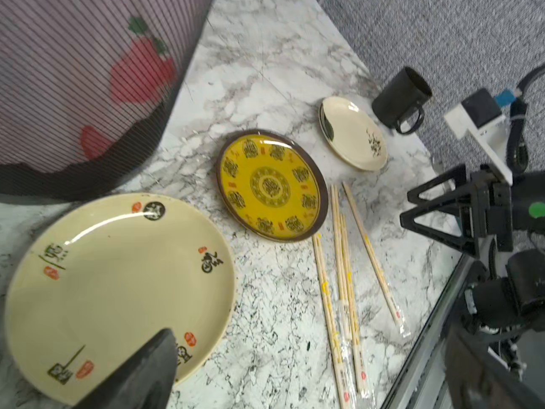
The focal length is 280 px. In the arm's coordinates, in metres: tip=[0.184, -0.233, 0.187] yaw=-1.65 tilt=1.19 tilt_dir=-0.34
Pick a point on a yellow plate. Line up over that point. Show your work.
Yellow plate: pixel (126, 272)
Spot straight below the gripper: (188, 377)
Error right in the picture: about -0.061 m
Error up in the picture: about 0.065 m
Picture right, in the arm's axes = (cos(yaw), sin(yaw)) = (cos(-1.65), sin(-1.65)) = (-0.079, -0.997)
Picture up, in the arm's axes = (-sin(yaw), cos(yaw)) = (0.997, -0.079)
Move = error right * picture right + error up * picture up = -0.061 * (-0.079, -0.997) + 0.065 * (0.997, -0.079) = (0.070, 0.056) m
Goal = tip + move = (0.184, -0.233) + (0.070, 0.056) = (0.254, -0.177) m
Length of the move = sqrt(0.070^2 + 0.056^2) = 0.090 m
Lined up before moving (within 0.02 m)? 0.090 >= 0.02, so no
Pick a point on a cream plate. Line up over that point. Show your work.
Cream plate: pixel (351, 132)
Spot straight below the gripper: (188, 377)
Error right in the picture: about 0.206 m
Error up in the picture: about 0.352 m
Picture right, in the arm's axes = (cos(yaw), sin(yaw)) = (cos(-1.65), sin(-1.65)) = (-0.079, -0.997)
Picture up, in the arm's axes = (-sin(yaw), cos(yaw)) = (0.997, -0.079)
Move = error right * picture right + error up * picture up = 0.206 * (-0.079, -0.997) + 0.352 * (0.997, -0.079) = (0.335, -0.233) m
Goal = tip + move = (0.184, -0.233) + (0.335, -0.233) = (0.519, -0.466) m
Length of the move = sqrt(0.335^2 + (-0.233)^2) = 0.408 m
Lined up before moving (within 0.02 m)? 0.408 >= 0.02, so no
